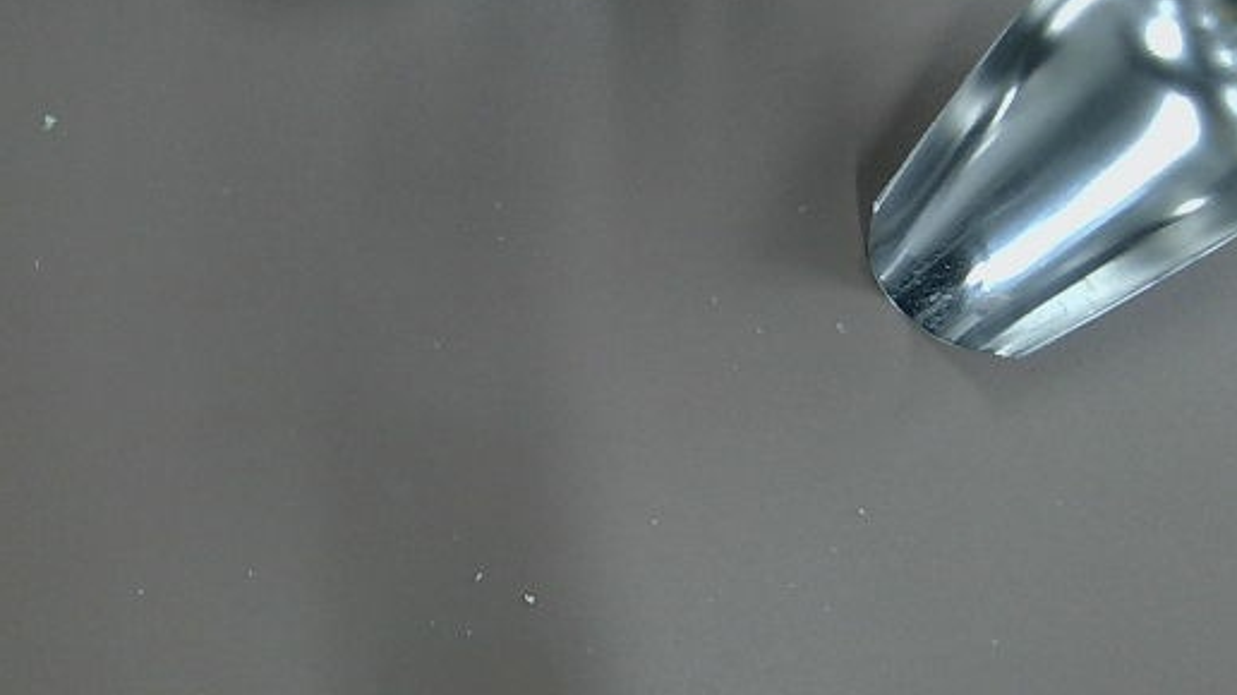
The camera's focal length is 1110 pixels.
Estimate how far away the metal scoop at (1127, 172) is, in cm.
35.4
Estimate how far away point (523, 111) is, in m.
0.398
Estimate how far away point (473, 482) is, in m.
0.395
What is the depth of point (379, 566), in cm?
39.7
